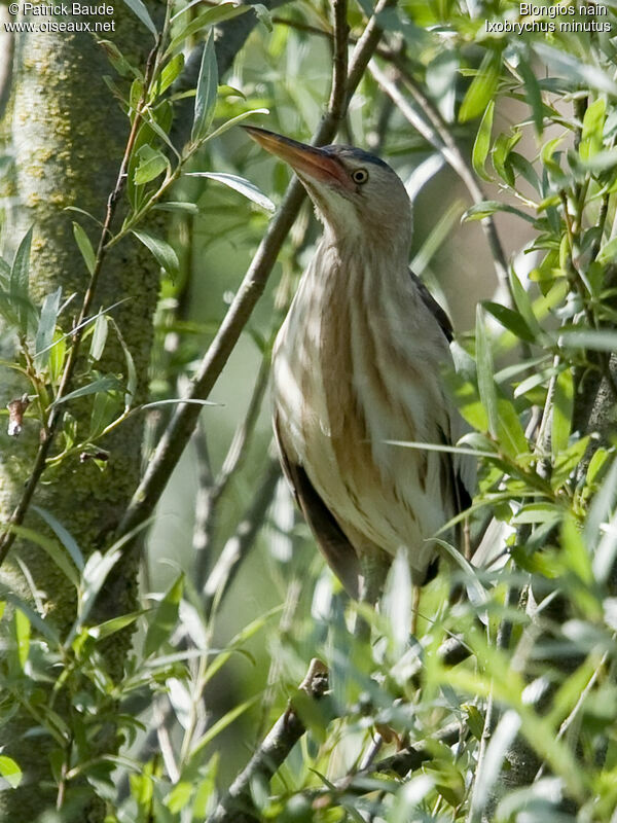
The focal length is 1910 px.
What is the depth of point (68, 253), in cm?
96.5
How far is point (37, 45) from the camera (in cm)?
99.1
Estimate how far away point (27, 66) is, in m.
0.99
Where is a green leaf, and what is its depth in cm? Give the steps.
Position in the image: (485, 373)
Edges: (478, 306), (494, 436)
Size in the image = √((494 − 478)² + (436 − 306)²) = 131 px
Physical size ≈ 5.3 cm
Distance = focal length × physical size ÷ size in the image = 1910 × 5.3 ÷ 131 = 77.3 cm
